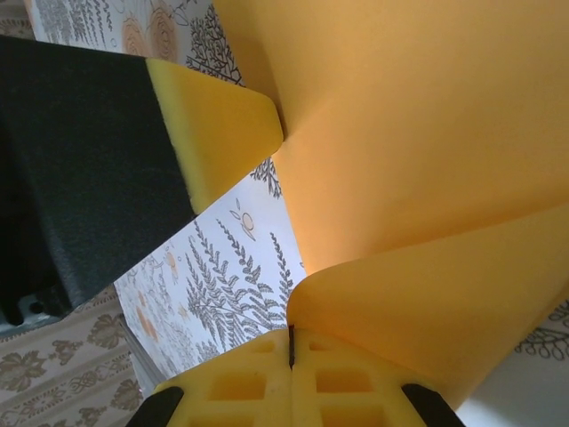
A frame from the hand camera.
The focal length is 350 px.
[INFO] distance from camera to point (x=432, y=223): 0.08 m
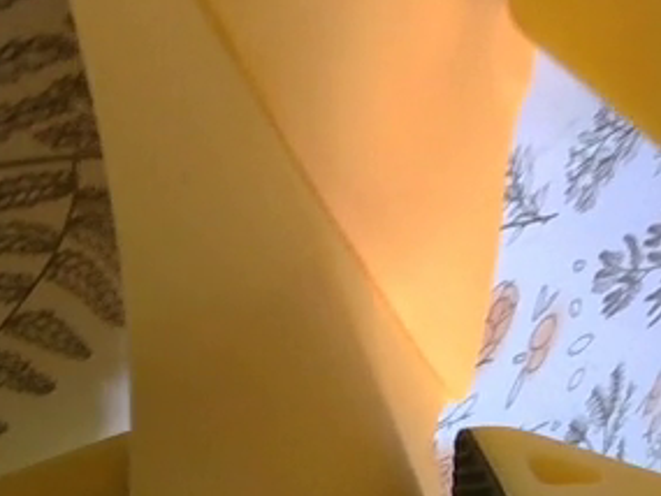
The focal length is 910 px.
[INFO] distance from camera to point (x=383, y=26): 0.10 m
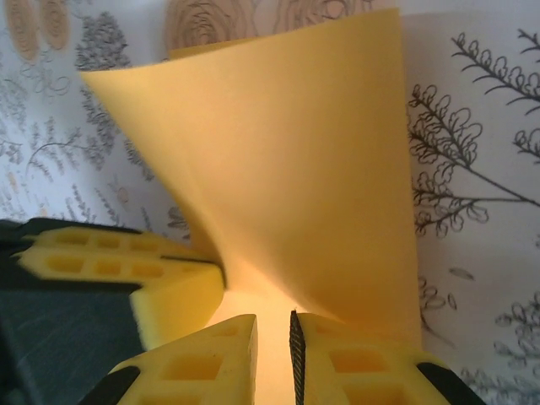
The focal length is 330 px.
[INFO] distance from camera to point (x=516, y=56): 0.06 m
